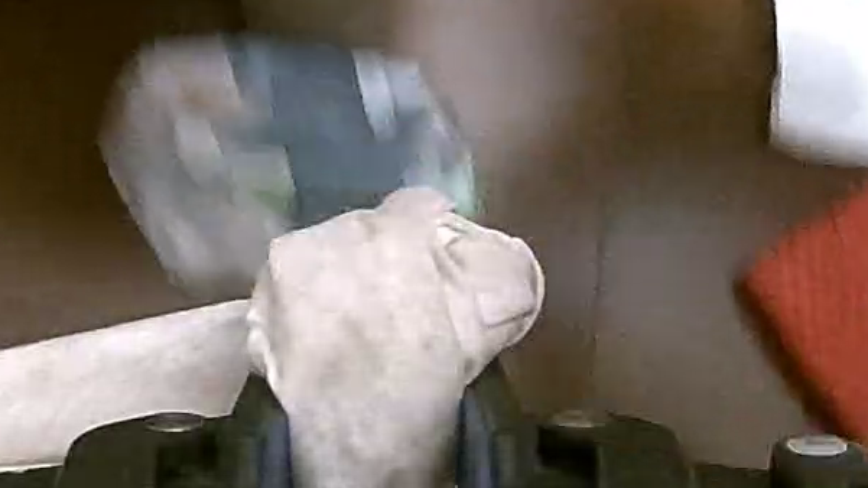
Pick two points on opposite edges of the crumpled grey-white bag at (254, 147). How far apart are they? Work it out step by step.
Physical span ≈ 10.8 cm
Opposite edges: (119, 193), (430, 88)
Apparent span = √((430 - 119)² + (193 - 88)²) = 328 px
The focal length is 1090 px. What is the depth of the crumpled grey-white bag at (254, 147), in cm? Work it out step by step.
Depth = focal length · physical span / apparent span = 1090 · 10.8 / 328 = 35.9 cm
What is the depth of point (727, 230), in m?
0.40
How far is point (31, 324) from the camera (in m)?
0.35
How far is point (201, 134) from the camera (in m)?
0.33
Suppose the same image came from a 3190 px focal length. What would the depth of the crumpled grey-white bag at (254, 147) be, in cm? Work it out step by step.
Depth = focal length · physical span / apparent span = 3190 · 10.8 / 328 = 105.0 cm
